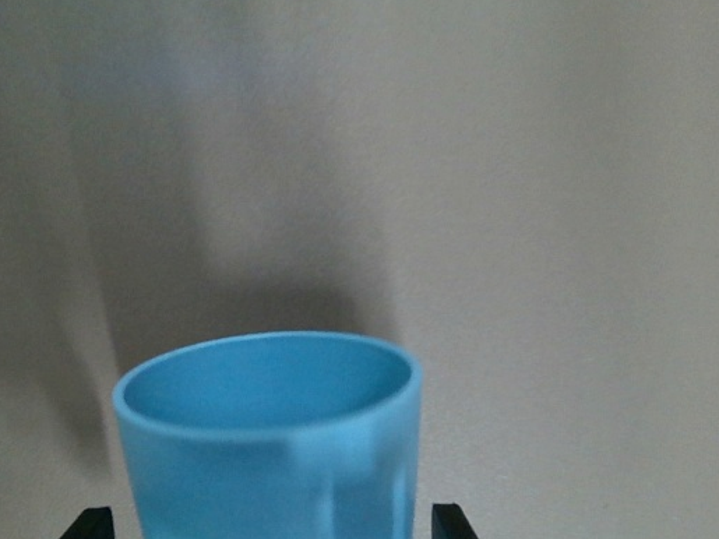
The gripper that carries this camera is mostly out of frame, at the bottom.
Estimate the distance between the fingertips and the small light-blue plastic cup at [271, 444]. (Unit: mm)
58 mm.
